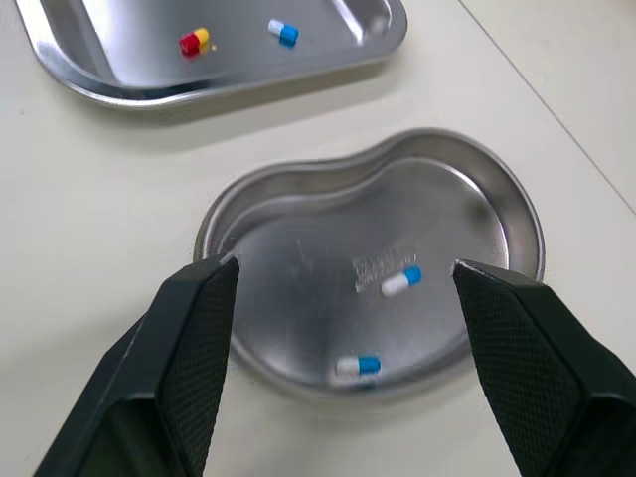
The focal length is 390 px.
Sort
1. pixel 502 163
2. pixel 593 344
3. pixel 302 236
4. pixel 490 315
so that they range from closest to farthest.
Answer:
pixel 593 344 → pixel 490 315 → pixel 302 236 → pixel 502 163

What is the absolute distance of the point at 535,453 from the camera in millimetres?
67

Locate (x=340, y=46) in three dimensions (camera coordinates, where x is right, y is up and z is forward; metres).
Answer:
(0.016, 0.127, 0.247)

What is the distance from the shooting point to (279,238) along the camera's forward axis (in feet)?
0.60

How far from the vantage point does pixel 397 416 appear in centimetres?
16.1

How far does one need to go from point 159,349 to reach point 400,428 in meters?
0.13

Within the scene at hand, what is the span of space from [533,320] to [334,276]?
0.12 metres

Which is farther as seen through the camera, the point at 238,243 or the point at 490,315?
the point at 238,243

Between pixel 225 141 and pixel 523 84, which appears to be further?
pixel 523 84

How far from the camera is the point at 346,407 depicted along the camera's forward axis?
159 millimetres

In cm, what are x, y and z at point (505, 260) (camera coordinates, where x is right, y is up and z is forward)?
(10.2, -0.9, 20.5)

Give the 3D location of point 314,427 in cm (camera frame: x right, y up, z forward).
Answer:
(0.0, -7.2, 15.1)

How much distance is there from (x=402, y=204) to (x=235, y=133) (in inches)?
3.75

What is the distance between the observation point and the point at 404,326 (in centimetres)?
18.1

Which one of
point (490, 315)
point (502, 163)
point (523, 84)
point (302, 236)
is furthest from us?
point (523, 84)

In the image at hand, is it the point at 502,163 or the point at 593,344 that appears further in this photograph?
the point at 502,163

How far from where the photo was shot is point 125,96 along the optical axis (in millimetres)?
170

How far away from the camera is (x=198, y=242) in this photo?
159 millimetres

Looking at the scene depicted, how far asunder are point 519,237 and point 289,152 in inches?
5.15

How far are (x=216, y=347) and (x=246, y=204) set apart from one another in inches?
4.11

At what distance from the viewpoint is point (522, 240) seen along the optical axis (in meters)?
0.20

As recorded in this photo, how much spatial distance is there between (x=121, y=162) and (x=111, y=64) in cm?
6.4

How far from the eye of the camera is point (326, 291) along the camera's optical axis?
7.06 inches
